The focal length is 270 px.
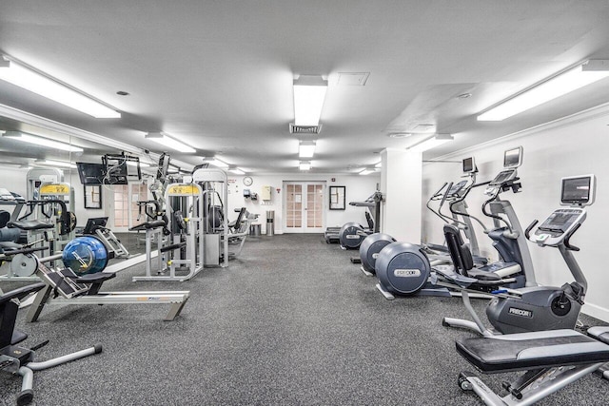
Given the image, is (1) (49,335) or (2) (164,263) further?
(2) (164,263)

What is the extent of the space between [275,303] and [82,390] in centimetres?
203

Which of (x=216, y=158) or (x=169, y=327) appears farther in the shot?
(x=216, y=158)

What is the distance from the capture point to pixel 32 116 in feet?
11.7

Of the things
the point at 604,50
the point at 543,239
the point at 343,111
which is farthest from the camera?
the point at 343,111

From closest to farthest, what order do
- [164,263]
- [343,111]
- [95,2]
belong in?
[95,2], [343,111], [164,263]

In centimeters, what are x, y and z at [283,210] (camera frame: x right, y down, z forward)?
(-88, 31, 1096)

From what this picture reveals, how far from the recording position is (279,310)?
333 centimetres

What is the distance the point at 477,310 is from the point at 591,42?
9.48 ft

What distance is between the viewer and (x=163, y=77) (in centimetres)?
251

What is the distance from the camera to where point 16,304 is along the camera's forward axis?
203 cm

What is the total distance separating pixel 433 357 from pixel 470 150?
5.01m

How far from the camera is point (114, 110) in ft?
11.0

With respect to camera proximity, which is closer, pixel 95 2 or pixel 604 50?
pixel 95 2

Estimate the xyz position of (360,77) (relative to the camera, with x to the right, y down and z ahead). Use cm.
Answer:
(52, -116, 246)

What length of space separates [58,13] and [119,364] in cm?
257

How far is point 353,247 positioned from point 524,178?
13.7 feet

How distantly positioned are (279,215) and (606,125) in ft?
29.9

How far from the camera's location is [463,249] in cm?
260

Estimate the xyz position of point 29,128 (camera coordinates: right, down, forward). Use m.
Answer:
(-3.85, -1.04, 3.73)

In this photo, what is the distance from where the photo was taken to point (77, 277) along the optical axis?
10.1 ft

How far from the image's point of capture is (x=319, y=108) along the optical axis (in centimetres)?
308

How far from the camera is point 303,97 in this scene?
2770mm
